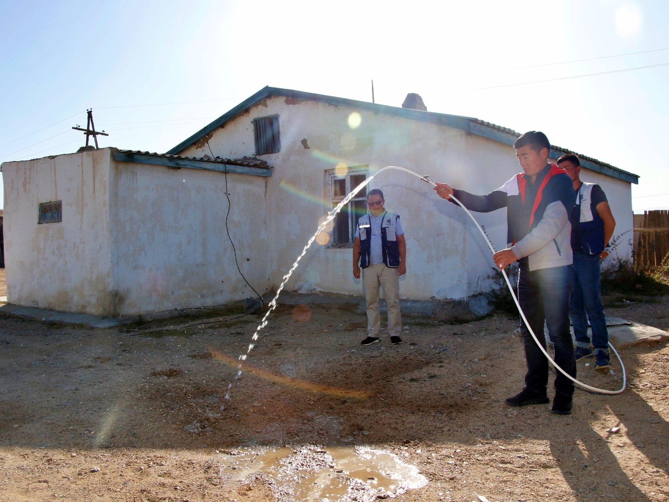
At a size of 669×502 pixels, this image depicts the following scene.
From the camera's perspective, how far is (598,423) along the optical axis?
11.5 feet

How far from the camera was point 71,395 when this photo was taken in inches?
176

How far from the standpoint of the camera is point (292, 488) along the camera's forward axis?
279cm

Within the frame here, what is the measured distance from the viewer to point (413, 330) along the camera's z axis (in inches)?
276

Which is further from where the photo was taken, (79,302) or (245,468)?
(79,302)

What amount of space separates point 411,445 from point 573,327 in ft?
7.72

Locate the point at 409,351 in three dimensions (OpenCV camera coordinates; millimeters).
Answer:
(862, 1156, 5823)

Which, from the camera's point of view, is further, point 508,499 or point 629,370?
point 629,370

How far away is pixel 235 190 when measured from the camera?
32.1ft

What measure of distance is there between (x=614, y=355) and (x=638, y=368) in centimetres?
33

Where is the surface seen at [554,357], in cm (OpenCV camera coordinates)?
(171, 83, 395)

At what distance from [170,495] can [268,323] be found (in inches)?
211

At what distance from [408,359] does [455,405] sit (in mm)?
1438

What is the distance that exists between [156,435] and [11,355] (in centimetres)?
376

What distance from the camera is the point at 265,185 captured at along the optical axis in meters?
10.4

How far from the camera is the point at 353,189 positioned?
927cm

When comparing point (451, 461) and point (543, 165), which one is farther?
point (543, 165)

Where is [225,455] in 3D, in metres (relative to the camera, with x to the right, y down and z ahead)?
(-0.71, 1.33, 3.22)

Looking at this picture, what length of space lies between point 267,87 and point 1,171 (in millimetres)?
5474

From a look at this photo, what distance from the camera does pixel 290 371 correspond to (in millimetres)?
5156

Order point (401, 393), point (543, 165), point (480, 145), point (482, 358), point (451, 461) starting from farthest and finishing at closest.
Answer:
point (480, 145) → point (482, 358) → point (401, 393) → point (543, 165) → point (451, 461)

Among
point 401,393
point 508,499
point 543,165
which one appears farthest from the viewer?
point 401,393

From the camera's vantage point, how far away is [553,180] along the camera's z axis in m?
3.58
